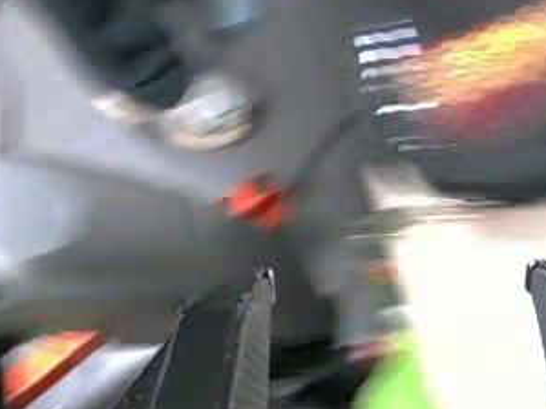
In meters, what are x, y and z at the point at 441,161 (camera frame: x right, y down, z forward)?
(0.042, -0.011, 0.177)

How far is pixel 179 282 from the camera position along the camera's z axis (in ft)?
1.450

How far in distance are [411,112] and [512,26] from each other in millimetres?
38

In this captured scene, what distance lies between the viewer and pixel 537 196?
171 mm

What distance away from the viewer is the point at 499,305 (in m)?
0.178

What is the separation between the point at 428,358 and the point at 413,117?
0.203 ft

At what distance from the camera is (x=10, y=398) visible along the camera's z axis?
359 millimetres

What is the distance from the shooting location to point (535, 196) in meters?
0.171

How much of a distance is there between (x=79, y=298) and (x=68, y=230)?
3.7cm

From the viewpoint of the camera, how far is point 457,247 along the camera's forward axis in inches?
7.39

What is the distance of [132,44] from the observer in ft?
3.387

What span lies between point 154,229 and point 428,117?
267 mm

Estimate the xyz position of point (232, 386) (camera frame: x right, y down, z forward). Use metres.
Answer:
(-0.004, 0.018, 0.073)

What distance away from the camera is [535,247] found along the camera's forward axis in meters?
0.183

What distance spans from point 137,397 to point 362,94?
5.24 inches

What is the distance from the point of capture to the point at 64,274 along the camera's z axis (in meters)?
0.371

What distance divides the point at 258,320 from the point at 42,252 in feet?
0.962

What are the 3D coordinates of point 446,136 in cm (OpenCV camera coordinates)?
(4.4, -1.7, 18.0)
